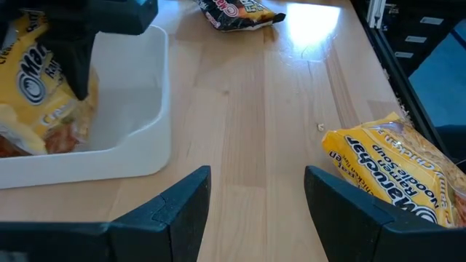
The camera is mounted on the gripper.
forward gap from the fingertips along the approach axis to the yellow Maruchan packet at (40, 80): 8.7 cm
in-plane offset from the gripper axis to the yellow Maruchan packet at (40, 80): 16.2 cm to the left and 3.2 cm up
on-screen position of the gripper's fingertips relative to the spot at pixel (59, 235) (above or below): above
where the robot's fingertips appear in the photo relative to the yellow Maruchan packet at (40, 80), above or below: below
